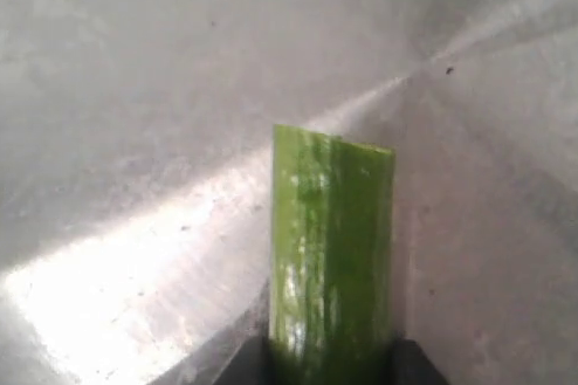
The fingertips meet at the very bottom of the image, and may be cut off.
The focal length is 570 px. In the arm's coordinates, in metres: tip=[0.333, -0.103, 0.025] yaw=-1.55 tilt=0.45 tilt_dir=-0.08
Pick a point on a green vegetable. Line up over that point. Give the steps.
Green vegetable: pixel (332, 243)
Going straight down, the gripper lands at: (330, 382)
Offset right in the image ≈ 0.000 m
Offset up in the image ≈ 0.027 m
Image right, in the arm's axes = (cos(yaw), sin(yaw)) = (cos(-1.55), sin(-1.55)) = (0.021, -1.000)
Image up, in the arm's axes = (-sin(yaw), cos(yaw)) = (1.000, 0.021)
Move = offset right · image right + offset up · image up = 0.000 · (0.021, -1.000) + 0.027 · (1.000, 0.021) = (0.027, 0.001) m
Goal = tip + move = (0.333, -0.103) + (0.027, 0.001) = (0.360, -0.102) m
Distance to move = √(0.027² + 0.001²) = 0.027 m
Lined up to begin with (within 0.02 m)? 0.027 ≥ 0.02, so no
